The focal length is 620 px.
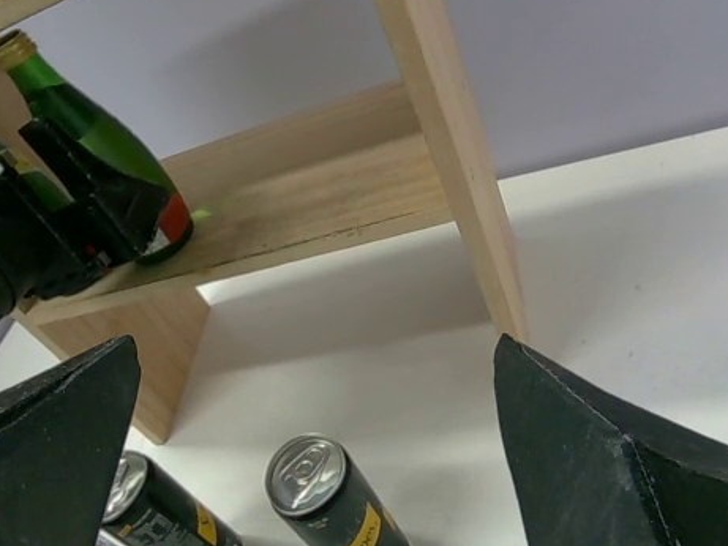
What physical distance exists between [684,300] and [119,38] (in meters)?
0.63

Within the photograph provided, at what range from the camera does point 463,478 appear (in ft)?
1.64

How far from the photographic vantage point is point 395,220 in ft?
1.36

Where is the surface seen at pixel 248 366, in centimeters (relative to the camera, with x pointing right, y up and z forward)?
(-12.8, -10.4, 68.3)

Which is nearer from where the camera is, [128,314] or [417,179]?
[417,179]

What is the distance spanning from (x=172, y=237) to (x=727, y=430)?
1.419 ft

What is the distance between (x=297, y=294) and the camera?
740 millimetres

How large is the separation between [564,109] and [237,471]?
50.9cm

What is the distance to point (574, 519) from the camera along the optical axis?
0.10 meters

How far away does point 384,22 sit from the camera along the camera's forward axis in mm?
324

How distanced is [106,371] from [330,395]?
49.3 centimetres

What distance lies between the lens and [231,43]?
67.2cm

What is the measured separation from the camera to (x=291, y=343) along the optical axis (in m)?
0.68

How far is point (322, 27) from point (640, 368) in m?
0.45

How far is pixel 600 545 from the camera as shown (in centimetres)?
9.0

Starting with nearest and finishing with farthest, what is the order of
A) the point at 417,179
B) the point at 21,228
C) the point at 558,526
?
1. the point at 558,526
2. the point at 21,228
3. the point at 417,179

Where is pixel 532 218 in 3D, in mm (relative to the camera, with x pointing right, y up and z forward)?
(181, 59, 679)

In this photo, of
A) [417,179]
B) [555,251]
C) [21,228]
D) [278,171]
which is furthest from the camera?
[555,251]

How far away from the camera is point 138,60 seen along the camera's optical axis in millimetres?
697

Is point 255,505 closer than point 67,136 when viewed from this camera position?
No

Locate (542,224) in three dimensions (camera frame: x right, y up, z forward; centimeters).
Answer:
(18.8, 5.1, 66.8)

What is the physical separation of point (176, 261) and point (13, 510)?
15.85 inches

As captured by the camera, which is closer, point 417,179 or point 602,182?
point 417,179
